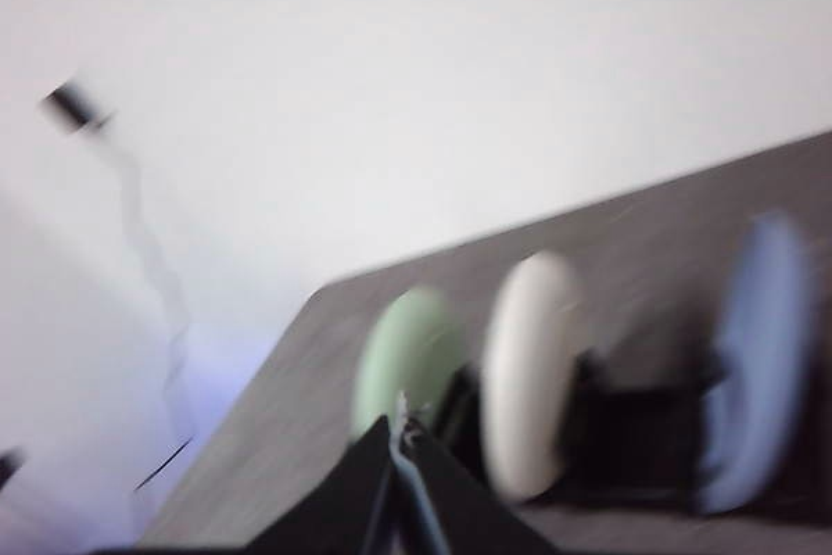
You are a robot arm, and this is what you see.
Determine if the green plate at <409, 355> is positioned left of the end effector.
=> no
Question for the scene: gripper goes 40 inches ahead in its facing direction — is the green plate at <409, 355> still beyond it?
=> no
